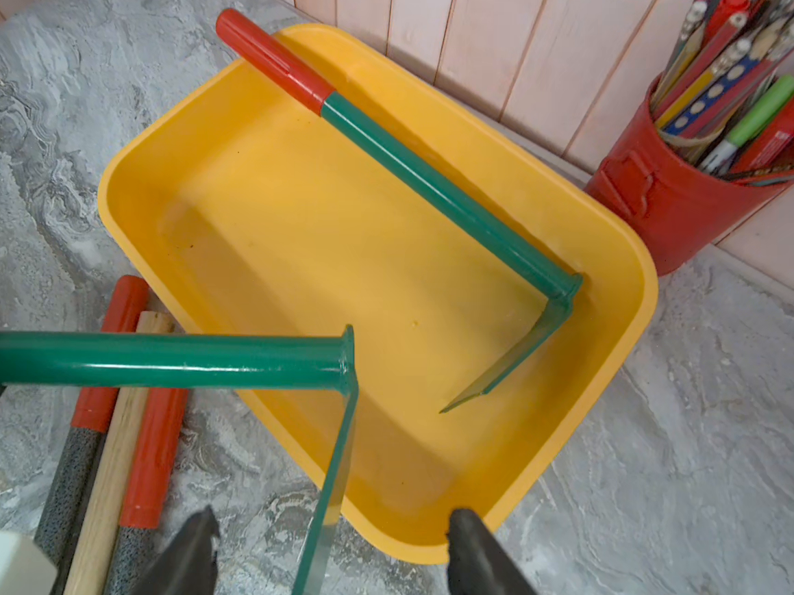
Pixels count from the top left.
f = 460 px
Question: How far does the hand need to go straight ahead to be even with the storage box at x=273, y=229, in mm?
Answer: Around 320 mm.

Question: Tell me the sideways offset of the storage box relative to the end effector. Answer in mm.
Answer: Left by 58 mm.

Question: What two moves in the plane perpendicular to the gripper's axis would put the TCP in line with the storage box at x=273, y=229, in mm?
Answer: Left by 58 mm and down by 59 mm.

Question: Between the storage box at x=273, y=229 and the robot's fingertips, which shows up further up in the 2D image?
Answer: The storage box at x=273, y=229.

